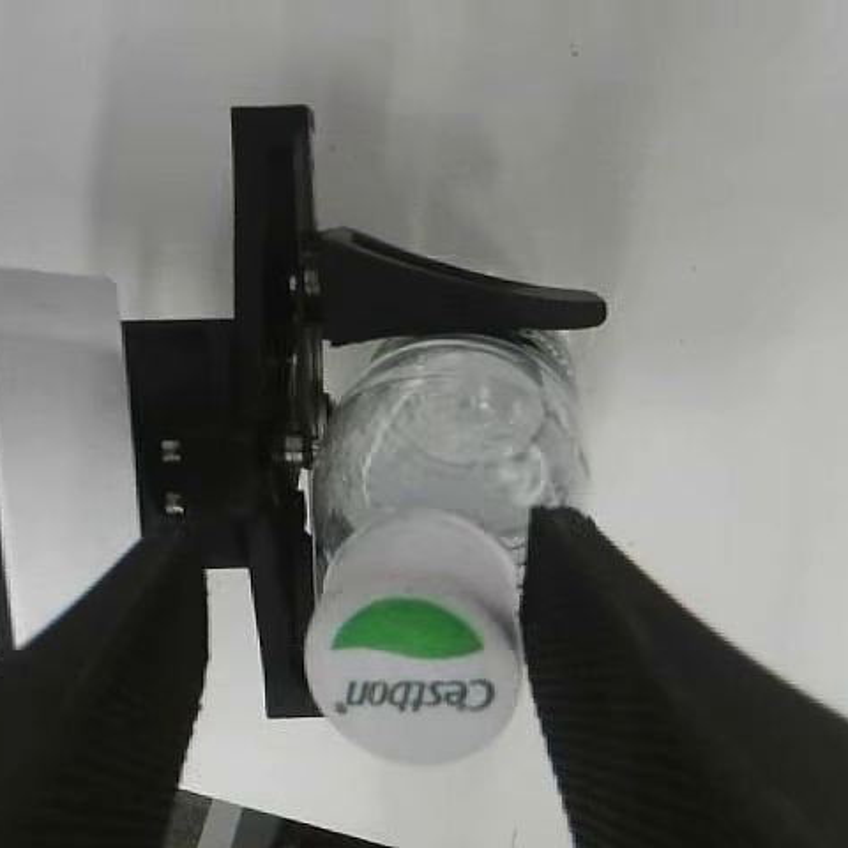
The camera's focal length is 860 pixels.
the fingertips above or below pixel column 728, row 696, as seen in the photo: above
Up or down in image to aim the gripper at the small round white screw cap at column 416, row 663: down
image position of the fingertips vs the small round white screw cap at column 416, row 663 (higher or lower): higher
